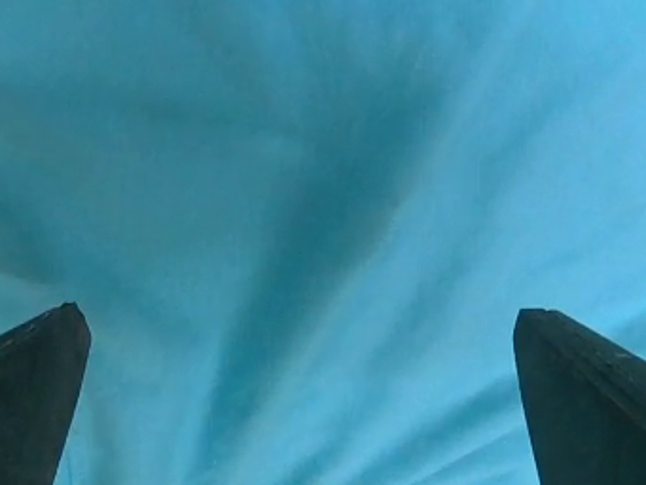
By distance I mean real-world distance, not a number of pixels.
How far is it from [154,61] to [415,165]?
6.7 cm

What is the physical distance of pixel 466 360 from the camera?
22.1 cm

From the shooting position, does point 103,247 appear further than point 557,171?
No

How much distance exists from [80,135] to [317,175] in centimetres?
5.4

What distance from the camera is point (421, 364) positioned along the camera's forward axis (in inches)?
8.48

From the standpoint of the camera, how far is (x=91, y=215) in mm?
163

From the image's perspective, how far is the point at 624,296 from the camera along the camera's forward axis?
22.9 cm

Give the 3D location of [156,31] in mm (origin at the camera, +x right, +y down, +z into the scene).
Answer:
(-33, -42, 148)

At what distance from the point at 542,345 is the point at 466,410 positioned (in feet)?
0.349

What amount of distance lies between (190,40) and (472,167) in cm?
7.8

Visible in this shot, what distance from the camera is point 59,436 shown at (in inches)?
5.32

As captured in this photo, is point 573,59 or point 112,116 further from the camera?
point 573,59

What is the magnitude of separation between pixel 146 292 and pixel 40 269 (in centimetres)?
2.4

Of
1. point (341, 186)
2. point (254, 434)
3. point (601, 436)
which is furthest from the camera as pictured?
point (254, 434)

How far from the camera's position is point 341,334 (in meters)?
0.201

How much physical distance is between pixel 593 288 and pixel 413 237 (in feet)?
0.220

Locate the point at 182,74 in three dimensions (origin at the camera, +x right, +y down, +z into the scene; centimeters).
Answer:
(-2.9, -3.5, 15.4)

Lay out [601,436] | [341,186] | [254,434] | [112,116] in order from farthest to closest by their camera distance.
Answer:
[254,434] > [341,186] > [112,116] > [601,436]

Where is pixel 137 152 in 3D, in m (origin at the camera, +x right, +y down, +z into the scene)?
(-0.040, -0.019, 0.159)

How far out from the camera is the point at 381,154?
178mm

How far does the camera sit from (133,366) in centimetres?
18.4

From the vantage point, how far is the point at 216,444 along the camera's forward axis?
8.10 inches

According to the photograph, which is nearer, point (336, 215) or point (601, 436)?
point (601, 436)
